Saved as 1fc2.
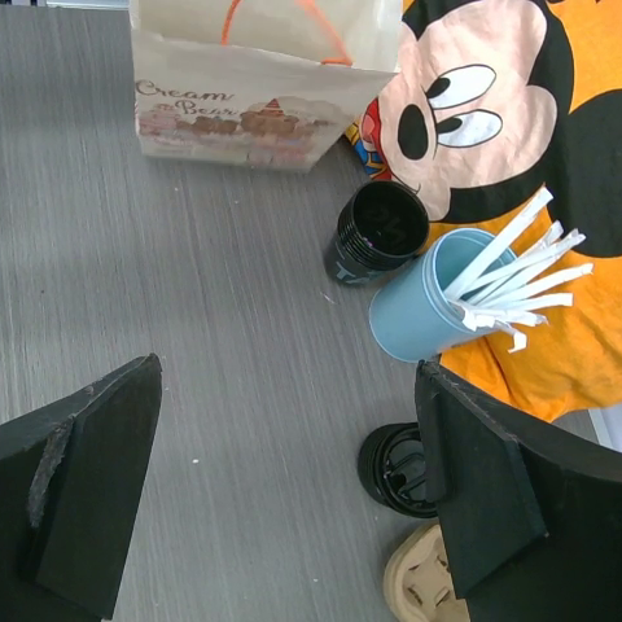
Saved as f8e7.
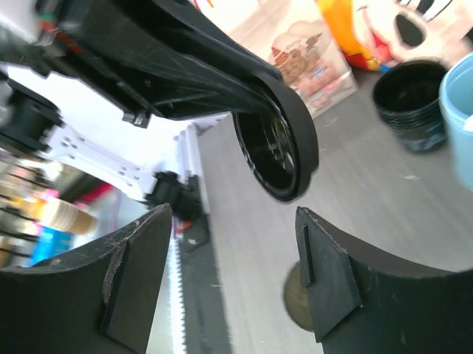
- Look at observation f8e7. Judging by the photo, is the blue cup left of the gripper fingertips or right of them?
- right
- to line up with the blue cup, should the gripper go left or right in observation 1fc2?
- right
